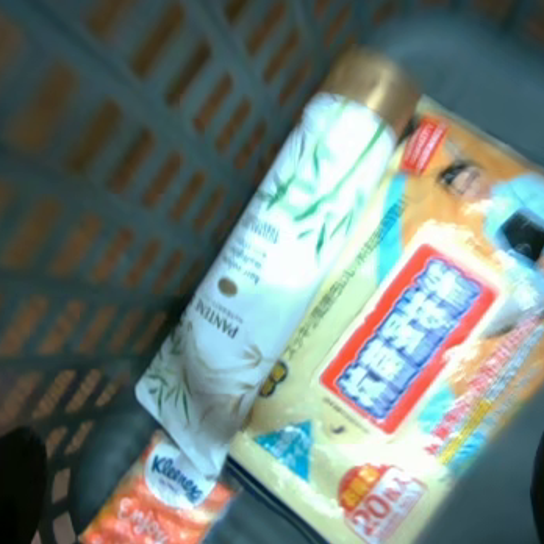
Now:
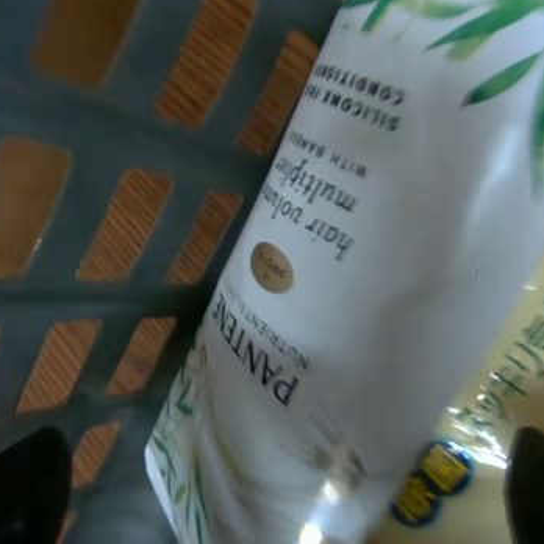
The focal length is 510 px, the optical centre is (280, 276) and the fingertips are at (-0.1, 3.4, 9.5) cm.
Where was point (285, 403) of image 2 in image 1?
[233, 338]
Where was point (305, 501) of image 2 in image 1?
[241, 373]
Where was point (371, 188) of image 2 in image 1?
[267, 261]
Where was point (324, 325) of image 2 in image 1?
[249, 307]
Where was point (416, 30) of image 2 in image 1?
[283, 213]
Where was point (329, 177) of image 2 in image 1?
[252, 256]
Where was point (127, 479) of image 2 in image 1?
[121, 405]
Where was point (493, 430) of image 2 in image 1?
[297, 353]
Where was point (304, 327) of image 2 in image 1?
[241, 308]
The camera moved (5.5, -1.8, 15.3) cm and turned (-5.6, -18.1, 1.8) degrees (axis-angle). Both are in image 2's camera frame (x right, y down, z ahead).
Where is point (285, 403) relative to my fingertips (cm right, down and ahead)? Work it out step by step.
Same point in image 1: (233, 338)
Lens distortion: small
Without the rotation = (233, 338) rotated by (5.6, 18.1, -1.8) degrees = (397, 287)
Parallax in y = 287 - 403 = -116 px
Pixels from centre = 287 - 276 = 11 px
Depth = (focal length · move down - pixels from centre · move ahead) / parallax = (510 · (-1.8) - 11 · 15.3) / (-116) = (-918 - 168.3) / (-116) = -1086.3 / (-116) = 9.4 cm
Right of the camera = (x - centre x) · depth / focal length = (285 - 280) · 9.4 / 510 = 0.1 cm
Down from the camera = (y - centre y) · depth / focal length = (403 - 276) · 9.4 / 510 = 2.3 cm
Offset = (right, down, depth) - fingertips = (0.1, 2.3, 9.4) - (-0.1, 3.4, 9.5) = (0.2, -1.1, -0.1) cm
If I closed now, would that point be between the fingertips? yes
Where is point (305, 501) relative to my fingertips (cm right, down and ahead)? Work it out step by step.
Same point in image 1: (241, 373)
Lens distortion: small
Without the rotation = (241, 373) rotated by (5.6, 18.1, -1.8) degrees = (406, 322)
Parallax in y = 322 - 501 = -179 px
Pixels from centre = 322 - 276 = 46 px
Depth = (focal length · move down - pixels from centre · move ahead) / parallax = (510 · (-1.8) - 46 · 15.3) / (-179) = (-918 - 703.8) / (-179) = -1621.8 / (-179) = 9.1 cm
Right of the camera = (x - centre x) · depth / focal length = (305 - 280) · 9.1 / 510 = 0.4 cm
Down from the camera = (y - centre y) · depth / focal length = (501 - 276) · 9.1 / 510 = 4.0 cm
Offset = (right, down, depth) - fingertips = (0.4, 4.0, 9.1) - (-0.1, 3.4, 9.5) = (0.5, 0.6, -0.4) cm
If I closed now, would that point be between the fingertips? yes
